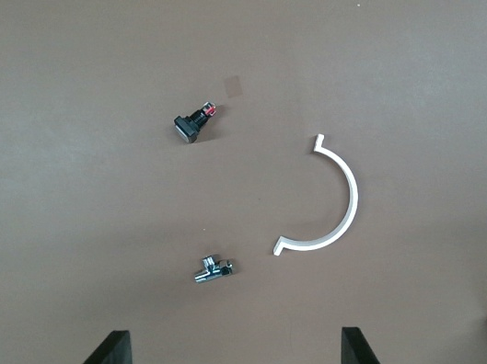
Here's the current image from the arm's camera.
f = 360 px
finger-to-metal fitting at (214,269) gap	398 millimeters
